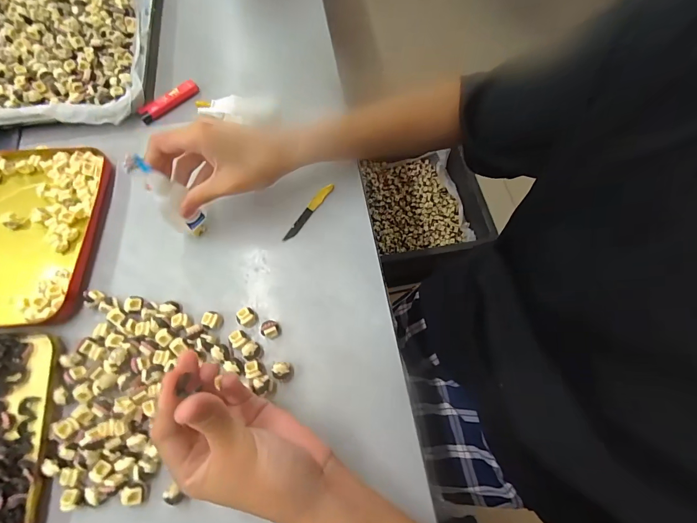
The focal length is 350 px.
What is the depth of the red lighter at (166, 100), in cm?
43.0
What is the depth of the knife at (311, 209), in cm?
37.5
